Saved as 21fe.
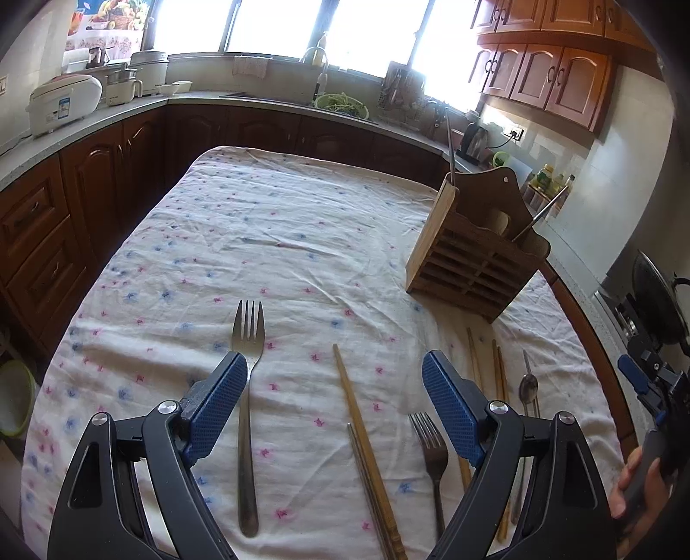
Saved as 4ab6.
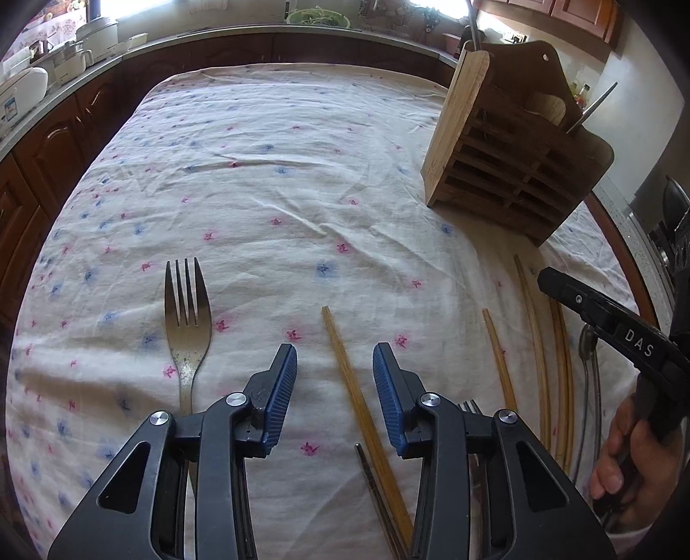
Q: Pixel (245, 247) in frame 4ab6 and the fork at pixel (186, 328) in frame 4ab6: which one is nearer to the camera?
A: The fork at pixel (186, 328) in frame 4ab6.
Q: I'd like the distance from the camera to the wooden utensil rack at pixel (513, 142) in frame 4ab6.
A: 0.139 meters.
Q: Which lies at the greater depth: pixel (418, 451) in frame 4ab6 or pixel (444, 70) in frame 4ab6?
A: Pixel (444, 70) in frame 4ab6.
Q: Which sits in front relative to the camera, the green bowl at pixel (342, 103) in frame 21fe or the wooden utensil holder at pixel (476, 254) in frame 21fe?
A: The wooden utensil holder.
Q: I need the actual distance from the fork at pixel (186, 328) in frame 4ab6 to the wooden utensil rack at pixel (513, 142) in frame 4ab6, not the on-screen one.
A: 0.243 meters.
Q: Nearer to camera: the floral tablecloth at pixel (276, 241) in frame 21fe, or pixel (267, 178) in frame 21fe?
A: The floral tablecloth at pixel (276, 241) in frame 21fe.
